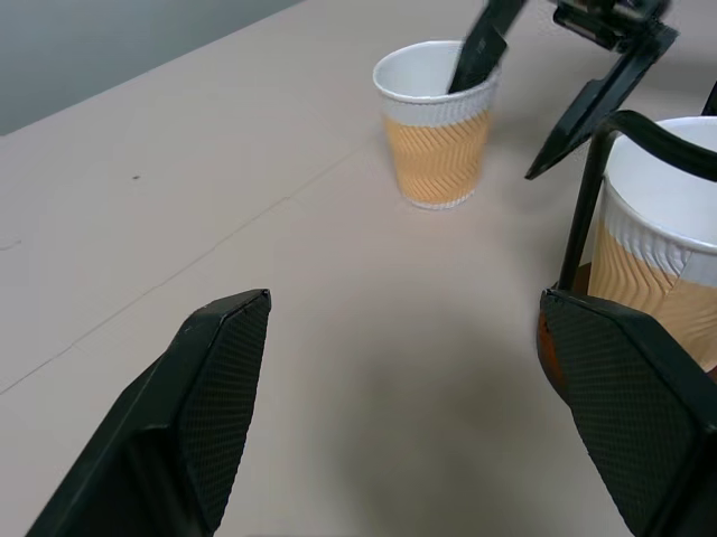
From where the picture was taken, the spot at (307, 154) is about 37.3 cm away.
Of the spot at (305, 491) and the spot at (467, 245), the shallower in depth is the spot at (305, 491).
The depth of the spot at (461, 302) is 24.5 cm.
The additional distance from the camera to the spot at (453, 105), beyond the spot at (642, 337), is 17.0 cm.
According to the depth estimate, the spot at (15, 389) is 25.3 cm from the camera.
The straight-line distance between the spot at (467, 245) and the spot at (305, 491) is 16.7 cm.
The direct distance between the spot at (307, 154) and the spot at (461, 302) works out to 19.9 cm.
